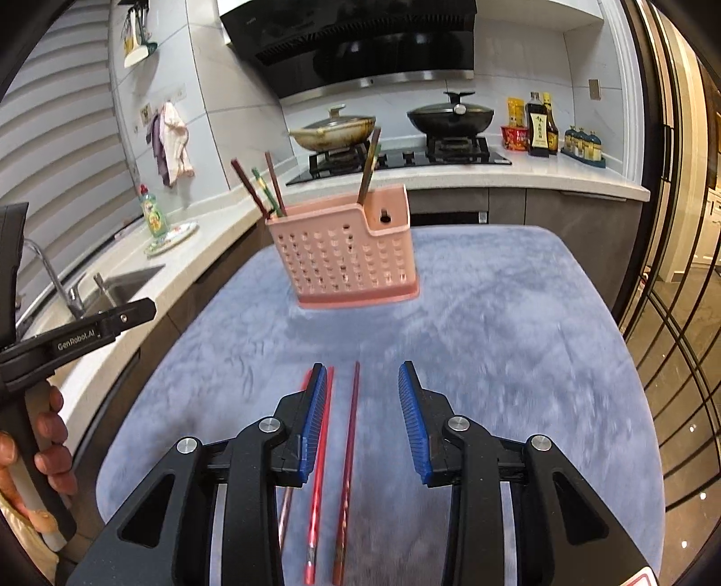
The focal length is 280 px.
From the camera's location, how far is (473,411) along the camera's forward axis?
0.233m

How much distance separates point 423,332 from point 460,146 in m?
0.843

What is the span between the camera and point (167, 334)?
0.471 m

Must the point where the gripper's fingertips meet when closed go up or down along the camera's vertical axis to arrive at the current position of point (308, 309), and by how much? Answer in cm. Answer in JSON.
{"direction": "up", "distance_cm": 2.7}

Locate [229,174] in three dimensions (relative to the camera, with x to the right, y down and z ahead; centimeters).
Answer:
(-45.8, -44.1, 80.9)

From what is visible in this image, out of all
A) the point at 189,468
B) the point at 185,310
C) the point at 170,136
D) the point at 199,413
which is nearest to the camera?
the point at 189,468

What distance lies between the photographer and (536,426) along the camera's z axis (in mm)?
201

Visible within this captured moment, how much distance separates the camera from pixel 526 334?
0.941 feet

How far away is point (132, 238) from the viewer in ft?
2.643

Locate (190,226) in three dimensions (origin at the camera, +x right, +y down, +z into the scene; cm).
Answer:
(-54.9, -24.6, 74.9)

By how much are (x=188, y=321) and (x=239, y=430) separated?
1.228ft

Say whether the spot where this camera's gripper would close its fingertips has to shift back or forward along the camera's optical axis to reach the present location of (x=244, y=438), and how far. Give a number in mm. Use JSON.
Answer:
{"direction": "back", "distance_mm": 61}

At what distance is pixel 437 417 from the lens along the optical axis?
0.083 m

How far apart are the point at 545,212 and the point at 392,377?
0.743 metres

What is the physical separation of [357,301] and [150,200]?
0.954 metres

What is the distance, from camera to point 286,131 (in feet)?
3.837

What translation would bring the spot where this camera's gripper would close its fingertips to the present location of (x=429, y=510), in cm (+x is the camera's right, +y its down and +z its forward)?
(5.2, 12.8, 4.3)

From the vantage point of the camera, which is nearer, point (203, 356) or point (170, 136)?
point (203, 356)

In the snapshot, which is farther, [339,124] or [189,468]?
[339,124]

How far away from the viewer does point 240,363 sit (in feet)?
1.155

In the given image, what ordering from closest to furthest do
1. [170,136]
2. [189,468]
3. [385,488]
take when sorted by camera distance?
[189,468]
[385,488]
[170,136]

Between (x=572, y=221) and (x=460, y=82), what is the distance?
786 mm

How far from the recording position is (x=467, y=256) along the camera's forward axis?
0.441 m

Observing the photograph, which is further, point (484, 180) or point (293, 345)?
point (484, 180)

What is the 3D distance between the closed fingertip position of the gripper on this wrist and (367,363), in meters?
0.185

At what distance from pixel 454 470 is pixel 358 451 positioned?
193 millimetres

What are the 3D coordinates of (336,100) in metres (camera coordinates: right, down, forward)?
(-0.121, -0.944, 1.049)
